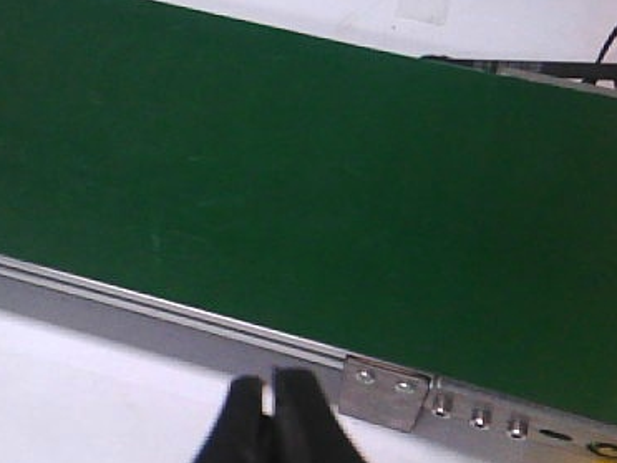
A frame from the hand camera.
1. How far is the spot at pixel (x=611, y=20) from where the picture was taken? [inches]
About 19.2 in.
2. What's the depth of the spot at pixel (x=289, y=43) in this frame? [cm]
About 38.4 cm.
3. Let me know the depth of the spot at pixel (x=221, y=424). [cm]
About 9.6 cm.
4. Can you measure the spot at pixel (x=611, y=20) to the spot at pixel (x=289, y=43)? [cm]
About 21.6 cm.
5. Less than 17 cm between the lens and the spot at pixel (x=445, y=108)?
No.
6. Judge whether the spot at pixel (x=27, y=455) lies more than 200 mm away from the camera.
Yes.
